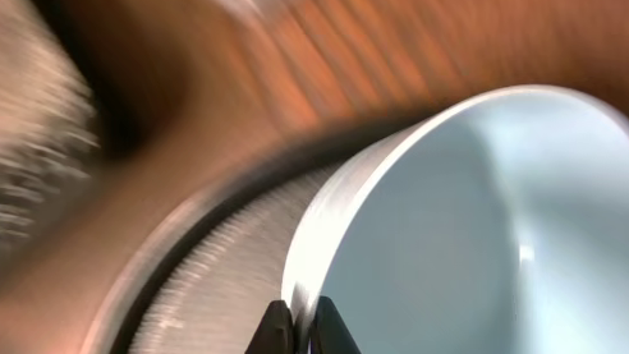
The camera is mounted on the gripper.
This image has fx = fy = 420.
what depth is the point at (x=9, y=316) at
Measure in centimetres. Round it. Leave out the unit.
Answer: 23
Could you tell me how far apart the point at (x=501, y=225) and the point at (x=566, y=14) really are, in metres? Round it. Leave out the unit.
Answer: 0.09
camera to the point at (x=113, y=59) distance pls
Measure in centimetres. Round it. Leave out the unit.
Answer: 21
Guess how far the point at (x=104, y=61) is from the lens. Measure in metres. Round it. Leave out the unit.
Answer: 0.21
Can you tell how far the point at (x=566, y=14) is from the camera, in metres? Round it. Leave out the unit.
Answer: 0.17
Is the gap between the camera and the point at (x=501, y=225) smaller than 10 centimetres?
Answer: no
